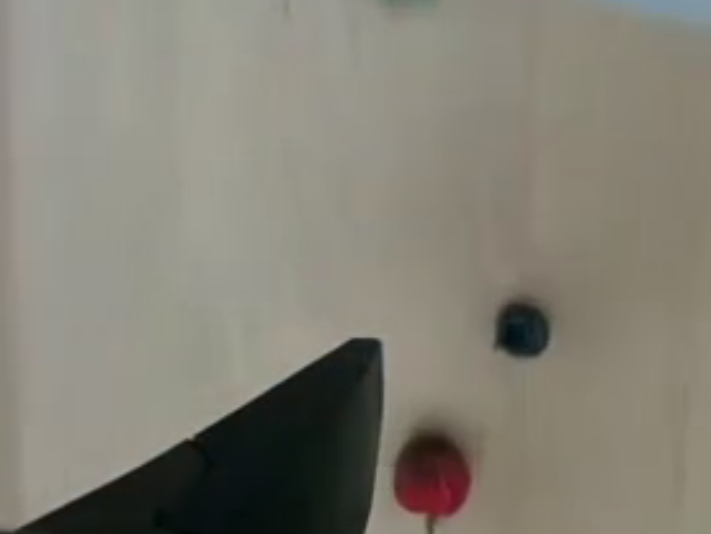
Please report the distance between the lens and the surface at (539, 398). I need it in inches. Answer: From where the picture was taken, the surface at (539, 398) is about 8.9 inches away.
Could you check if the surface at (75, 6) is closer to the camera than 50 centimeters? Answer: Yes
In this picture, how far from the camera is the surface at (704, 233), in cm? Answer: From the lens, the surface at (704, 233) is about 20.7 centimeters away.
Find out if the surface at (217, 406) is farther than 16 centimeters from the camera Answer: Yes
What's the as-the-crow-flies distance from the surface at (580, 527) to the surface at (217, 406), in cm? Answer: Going straight from the surface at (580, 527) to the surface at (217, 406) covers 10.8 centimeters.
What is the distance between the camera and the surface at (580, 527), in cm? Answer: In camera coordinates, the surface at (580, 527) has a depth of 22.9 centimeters.
